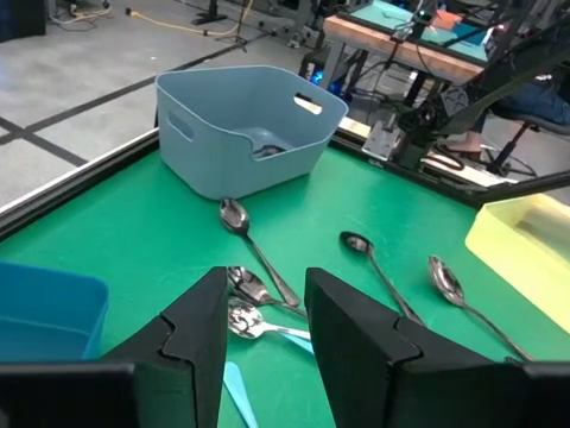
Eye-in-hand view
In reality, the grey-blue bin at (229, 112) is 0.272 metres wide.
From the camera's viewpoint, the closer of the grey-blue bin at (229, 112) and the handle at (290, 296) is the handle.
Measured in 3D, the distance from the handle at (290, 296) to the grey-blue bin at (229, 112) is 0.356 metres.
